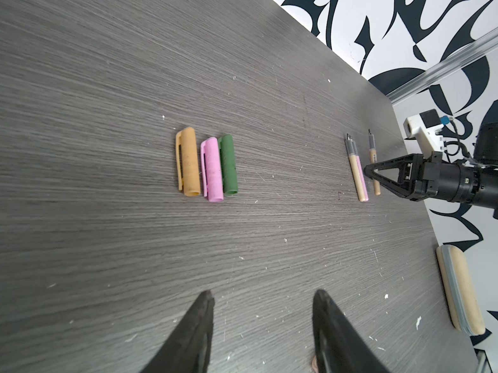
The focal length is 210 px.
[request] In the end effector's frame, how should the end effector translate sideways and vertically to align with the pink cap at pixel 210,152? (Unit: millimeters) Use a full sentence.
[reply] To line the gripper up with the pink cap at pixel 210,152 in its own frame, it should move 46 mm to the left and 21 mm up.
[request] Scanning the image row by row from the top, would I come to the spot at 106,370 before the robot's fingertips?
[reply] No.
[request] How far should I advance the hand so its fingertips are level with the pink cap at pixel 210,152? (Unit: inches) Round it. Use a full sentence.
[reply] The gripper's remaining advance to be level with the pink cap at pixel 210,152 is 5 in.
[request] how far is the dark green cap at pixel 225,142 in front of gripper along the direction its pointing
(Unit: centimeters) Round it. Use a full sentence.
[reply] The remaining forward travel before the fingers are even with the dark green cap at pixel 225,142 is 15 cm.
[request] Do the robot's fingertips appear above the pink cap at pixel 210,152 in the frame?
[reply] No.
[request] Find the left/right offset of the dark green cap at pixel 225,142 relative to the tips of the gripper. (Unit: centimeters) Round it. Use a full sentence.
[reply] Laterally, the dark green cap at pixel 225,142 lies away from the gripper tips by 3 cm to the left.
